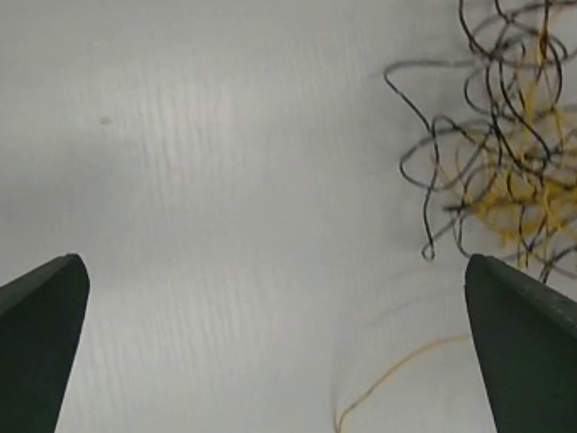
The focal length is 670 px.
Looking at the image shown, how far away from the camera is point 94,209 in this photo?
0.284 m

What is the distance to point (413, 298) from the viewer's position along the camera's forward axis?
36.5 centimetres

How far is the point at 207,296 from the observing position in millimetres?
314

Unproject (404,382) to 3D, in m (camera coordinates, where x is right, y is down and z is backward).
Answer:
(0.062, 0.092, -0.372)

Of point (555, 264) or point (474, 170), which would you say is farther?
point (555, 264)

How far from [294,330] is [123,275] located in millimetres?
92

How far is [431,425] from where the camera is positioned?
1.269 feet

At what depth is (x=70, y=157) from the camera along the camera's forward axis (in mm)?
276

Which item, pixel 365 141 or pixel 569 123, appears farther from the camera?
pixel 569 123

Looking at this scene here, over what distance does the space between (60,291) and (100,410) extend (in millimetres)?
187

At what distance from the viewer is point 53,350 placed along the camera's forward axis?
5.03 inches

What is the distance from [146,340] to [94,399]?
0.034m

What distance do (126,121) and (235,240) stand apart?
0.247 feet

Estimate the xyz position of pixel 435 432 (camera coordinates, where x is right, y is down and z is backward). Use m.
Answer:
(0.082, 0.124, -0.389)

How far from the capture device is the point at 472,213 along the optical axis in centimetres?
37.5

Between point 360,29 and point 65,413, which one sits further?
point 360,29

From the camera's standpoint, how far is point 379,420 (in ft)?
1.210

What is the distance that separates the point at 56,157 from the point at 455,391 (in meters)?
0.258

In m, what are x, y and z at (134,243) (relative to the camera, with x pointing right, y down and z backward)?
(-0.070, 0.012, -0.294)

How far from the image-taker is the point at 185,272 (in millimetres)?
307

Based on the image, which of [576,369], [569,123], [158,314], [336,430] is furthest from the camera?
[569,123]

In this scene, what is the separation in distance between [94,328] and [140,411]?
0.047m

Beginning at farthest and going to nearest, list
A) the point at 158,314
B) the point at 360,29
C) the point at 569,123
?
1. the point at 569,123
2. the point at 360,29
3. the point at 158,314
